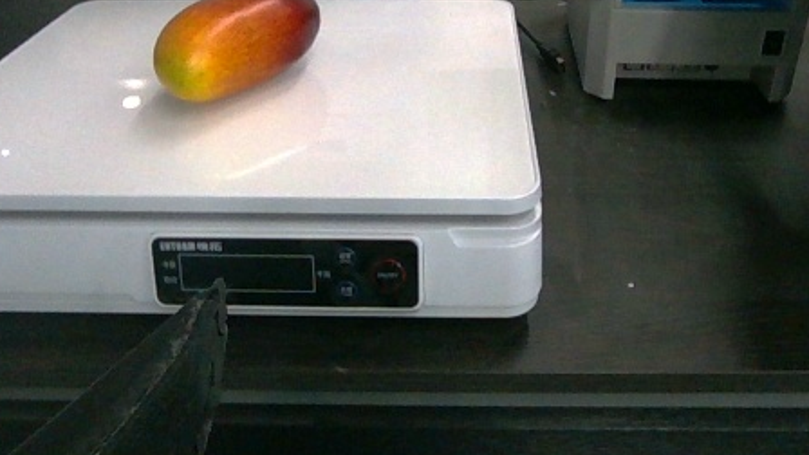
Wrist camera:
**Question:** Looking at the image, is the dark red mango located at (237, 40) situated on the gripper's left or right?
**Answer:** Left.

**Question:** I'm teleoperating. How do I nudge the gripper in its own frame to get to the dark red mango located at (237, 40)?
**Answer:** 0.132 metres to the left / 0.084 metres down / 0.306 metres forward.

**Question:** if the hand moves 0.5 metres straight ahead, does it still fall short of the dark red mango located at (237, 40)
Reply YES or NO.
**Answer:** NO.

